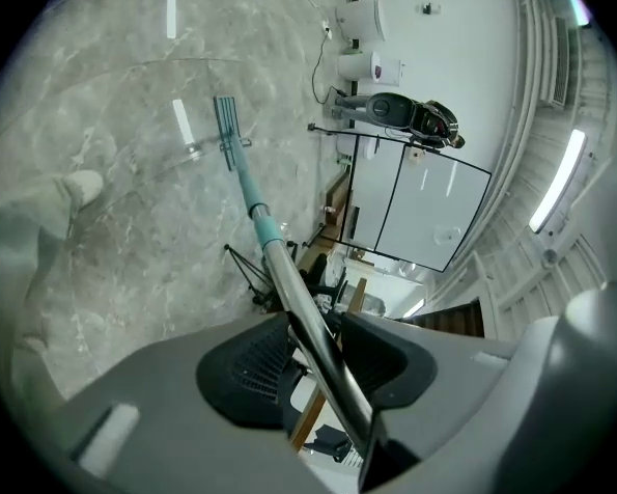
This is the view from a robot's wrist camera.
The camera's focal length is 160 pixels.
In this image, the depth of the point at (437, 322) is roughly 7 feet.
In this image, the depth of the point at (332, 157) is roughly 6 feet.
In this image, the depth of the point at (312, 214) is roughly 6 feet.
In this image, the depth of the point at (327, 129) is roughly 5 feet.
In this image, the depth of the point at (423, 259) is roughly 5 feet.
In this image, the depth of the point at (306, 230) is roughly 6 feet.
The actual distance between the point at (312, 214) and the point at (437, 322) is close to 9 feet.
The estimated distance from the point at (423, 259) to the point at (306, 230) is 5 feet.
